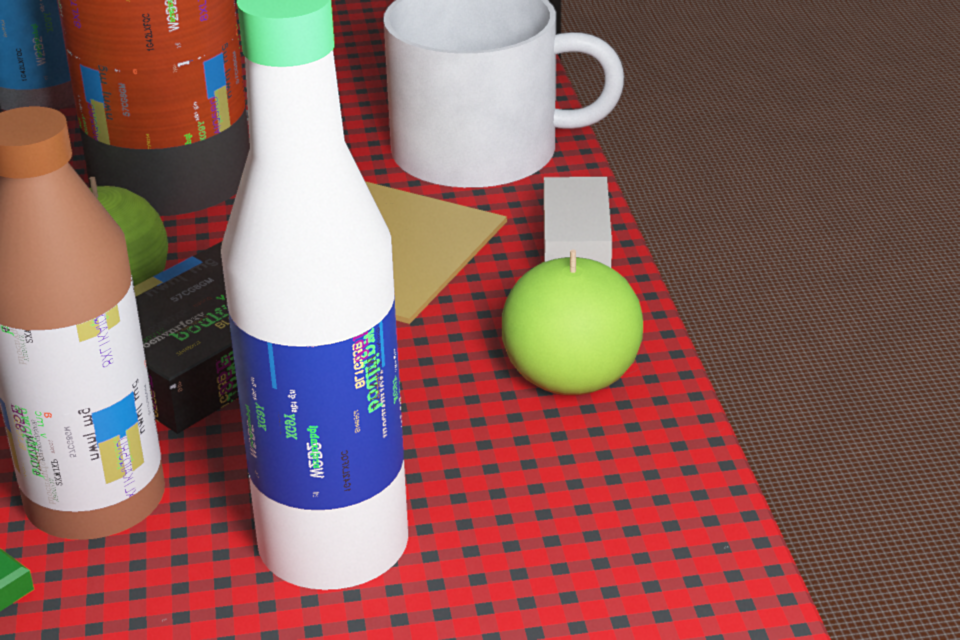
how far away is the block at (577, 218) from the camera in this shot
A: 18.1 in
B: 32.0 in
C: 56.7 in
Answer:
B
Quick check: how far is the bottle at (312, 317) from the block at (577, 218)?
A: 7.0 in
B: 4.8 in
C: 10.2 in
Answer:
C
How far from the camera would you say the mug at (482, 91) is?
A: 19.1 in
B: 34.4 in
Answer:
B
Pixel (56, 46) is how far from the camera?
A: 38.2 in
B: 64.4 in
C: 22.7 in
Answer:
A
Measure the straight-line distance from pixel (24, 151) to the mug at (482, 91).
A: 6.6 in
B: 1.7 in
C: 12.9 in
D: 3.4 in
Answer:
C
